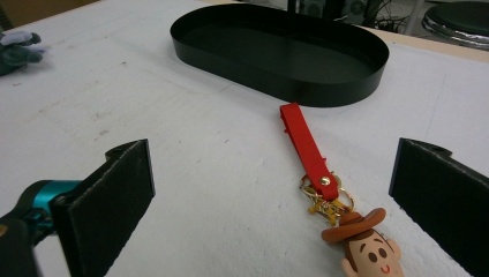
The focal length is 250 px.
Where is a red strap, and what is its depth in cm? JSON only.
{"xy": [318, 172], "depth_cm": 18.8}
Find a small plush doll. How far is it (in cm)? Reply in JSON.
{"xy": [19, 54], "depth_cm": 32.9}
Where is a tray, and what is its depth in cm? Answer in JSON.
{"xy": [309, 60], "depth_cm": 32.5}
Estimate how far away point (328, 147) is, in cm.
22.1
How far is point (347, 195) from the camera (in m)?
0.18
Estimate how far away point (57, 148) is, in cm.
23.9
